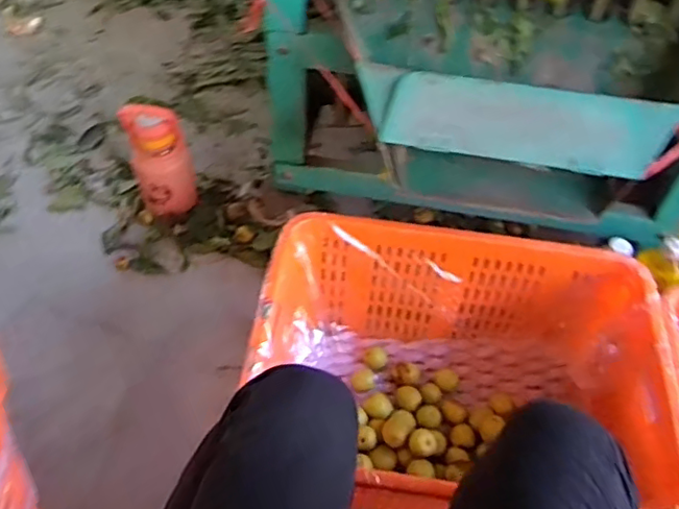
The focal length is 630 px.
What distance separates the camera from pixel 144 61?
165.0 centimetres

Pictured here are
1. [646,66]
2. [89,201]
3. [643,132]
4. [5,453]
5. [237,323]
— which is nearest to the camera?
[5,453]

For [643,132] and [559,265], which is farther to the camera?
[559,265]

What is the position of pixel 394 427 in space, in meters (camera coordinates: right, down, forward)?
(0.082, 0.256, 0.944)

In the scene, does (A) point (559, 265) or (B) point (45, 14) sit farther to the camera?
(B) point (45, 14)

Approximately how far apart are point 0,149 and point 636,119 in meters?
1.25

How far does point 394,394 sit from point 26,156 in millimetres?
926

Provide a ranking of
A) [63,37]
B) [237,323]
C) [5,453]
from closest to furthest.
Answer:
[5,453], [237,323], [63,37]

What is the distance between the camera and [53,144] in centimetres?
134.2

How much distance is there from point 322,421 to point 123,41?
1403 millimetres

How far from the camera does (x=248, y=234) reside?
3.991 feet

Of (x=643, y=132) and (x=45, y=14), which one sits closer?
(x=643, y=132)

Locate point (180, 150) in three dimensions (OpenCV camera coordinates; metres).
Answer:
(-0.295, -0.193, 1.157)

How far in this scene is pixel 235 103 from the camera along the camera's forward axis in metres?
1.42

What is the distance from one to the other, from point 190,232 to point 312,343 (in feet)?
1.29

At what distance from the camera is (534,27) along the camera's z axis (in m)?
0.84

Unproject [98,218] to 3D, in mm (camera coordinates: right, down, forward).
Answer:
(-468, -70, 1213)

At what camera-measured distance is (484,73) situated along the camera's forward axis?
86.4 cm

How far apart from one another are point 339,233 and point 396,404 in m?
0.30

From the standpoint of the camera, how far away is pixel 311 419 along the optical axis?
585 millimetres

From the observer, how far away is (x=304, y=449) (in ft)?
1.88

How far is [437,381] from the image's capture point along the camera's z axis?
3.424 feet

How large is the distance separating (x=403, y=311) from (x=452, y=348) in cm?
10.2
